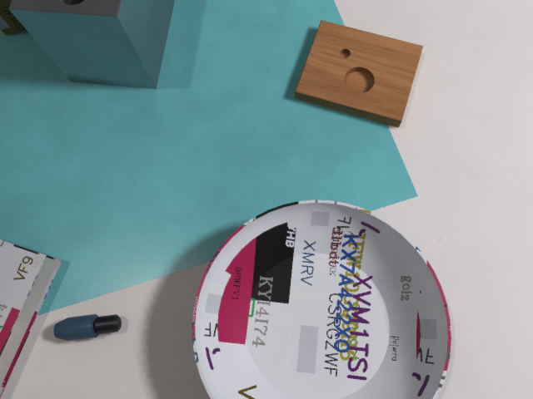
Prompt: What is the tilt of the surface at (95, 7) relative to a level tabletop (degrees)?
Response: 0°

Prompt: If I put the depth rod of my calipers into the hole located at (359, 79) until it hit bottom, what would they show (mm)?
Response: 5 mm

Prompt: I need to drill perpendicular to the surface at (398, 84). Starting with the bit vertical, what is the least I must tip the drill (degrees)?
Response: 0°

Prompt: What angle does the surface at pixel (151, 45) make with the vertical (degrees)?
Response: 0°

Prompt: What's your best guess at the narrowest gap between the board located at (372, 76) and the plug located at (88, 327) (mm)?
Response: 179 mm

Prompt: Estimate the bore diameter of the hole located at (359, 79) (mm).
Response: 20 mm

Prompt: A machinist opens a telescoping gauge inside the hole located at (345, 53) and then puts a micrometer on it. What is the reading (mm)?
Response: 7 mm

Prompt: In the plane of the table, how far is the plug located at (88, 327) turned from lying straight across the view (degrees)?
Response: 7°

